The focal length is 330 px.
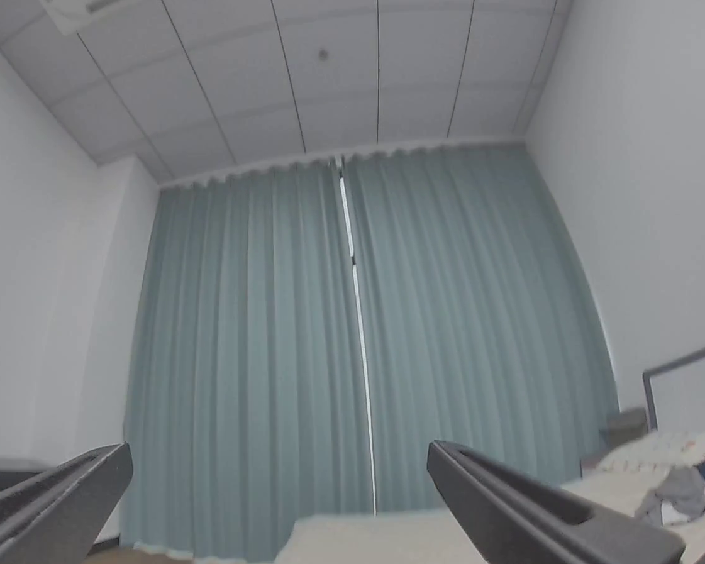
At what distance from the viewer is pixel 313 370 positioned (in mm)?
1923

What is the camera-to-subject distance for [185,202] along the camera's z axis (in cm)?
255.4

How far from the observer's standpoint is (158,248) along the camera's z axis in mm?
2350

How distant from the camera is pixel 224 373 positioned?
1906 millimetres

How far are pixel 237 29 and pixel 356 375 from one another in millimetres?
2192

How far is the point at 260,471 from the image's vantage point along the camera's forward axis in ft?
5.428

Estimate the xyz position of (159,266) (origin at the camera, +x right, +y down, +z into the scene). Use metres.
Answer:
(-1.509, -0.129, 2.271)

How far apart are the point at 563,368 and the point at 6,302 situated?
345.1 centimetres

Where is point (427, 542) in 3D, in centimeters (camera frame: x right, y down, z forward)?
(30.2, 88.1, 94.6)

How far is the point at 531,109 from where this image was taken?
2.432m

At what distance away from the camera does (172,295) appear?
2.157 metres

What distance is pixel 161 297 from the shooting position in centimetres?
214.7

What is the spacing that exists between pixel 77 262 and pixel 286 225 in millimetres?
1577

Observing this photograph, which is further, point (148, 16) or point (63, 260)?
point (63, 260)

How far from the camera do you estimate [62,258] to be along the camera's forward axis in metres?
1.734

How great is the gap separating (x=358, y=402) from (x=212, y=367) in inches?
37.46

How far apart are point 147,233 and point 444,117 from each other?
2600 mm

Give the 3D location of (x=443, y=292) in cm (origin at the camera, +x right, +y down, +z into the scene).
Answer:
(59.0, 6.3, 214.1)

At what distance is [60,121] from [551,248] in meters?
3.805

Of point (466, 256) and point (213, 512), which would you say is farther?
point (466, 256)
